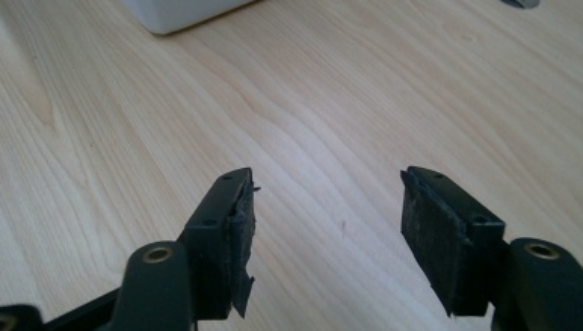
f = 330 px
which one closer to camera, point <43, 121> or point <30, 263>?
Point <30, 263>
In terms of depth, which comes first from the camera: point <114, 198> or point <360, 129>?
Point <114, 198>
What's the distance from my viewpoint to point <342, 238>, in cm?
~18 centimetres
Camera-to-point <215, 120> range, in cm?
~21 centimetres
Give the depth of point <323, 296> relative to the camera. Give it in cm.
~17 centimetres
